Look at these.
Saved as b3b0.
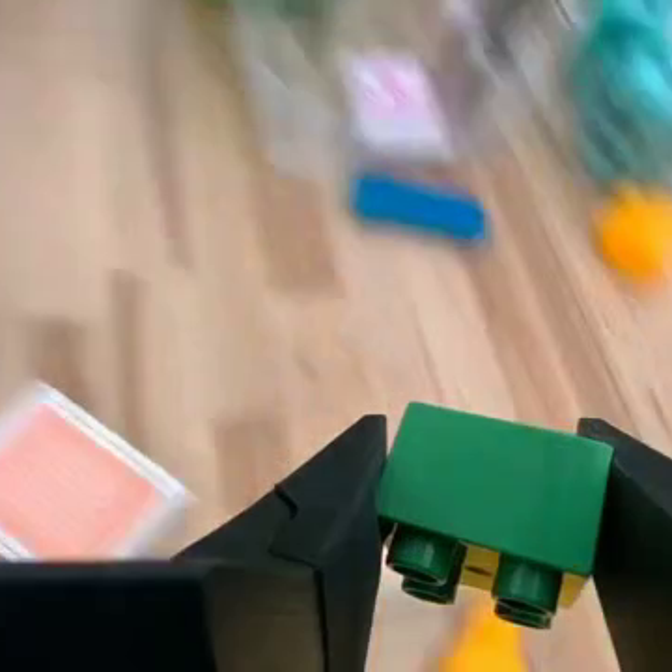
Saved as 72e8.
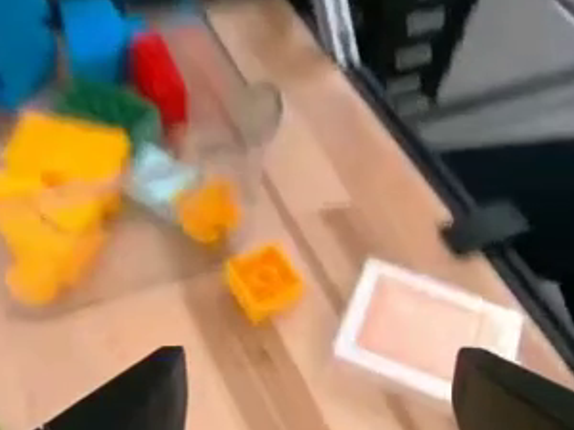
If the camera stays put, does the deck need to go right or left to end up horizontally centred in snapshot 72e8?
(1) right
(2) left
2
